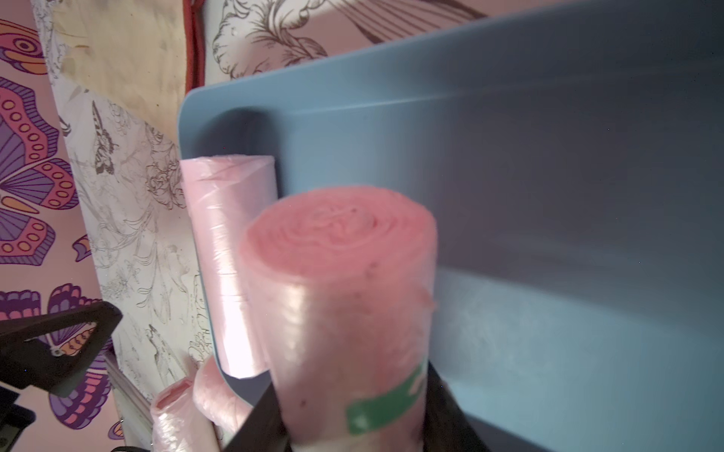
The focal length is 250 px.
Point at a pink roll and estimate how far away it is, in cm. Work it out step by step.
Position in the image: (230, 184)
Opposite edges: (226, 155), (249, 377)
Span in the image = √((249 − 226)² + (377 − 155)²) = 223 px
Physical span ≈ 12.8 cm
Depth = focal length × physical span / span in the image = 250 × 12.8 / 223 = 14.3 cm
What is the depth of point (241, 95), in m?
0.132
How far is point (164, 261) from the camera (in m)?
0.290
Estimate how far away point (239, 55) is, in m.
0.169
